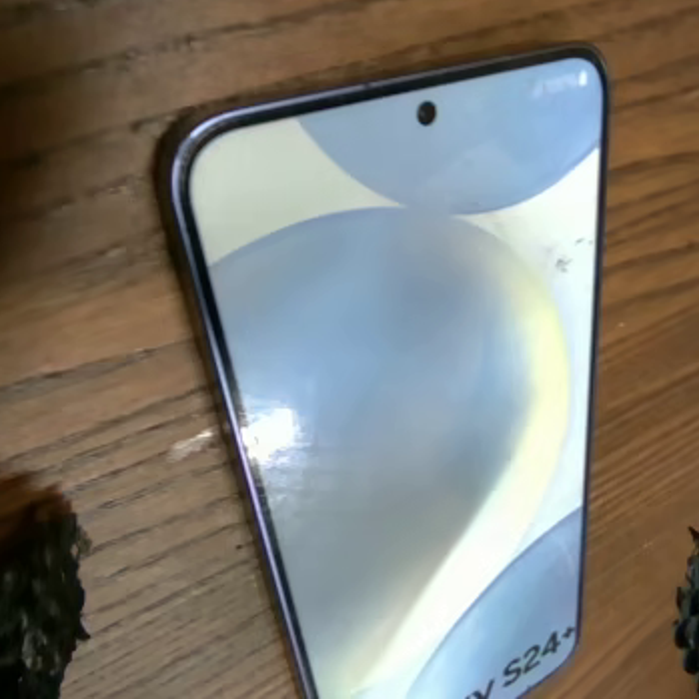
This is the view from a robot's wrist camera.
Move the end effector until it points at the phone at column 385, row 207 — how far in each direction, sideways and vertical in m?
0.001 m right / 0.048 m up
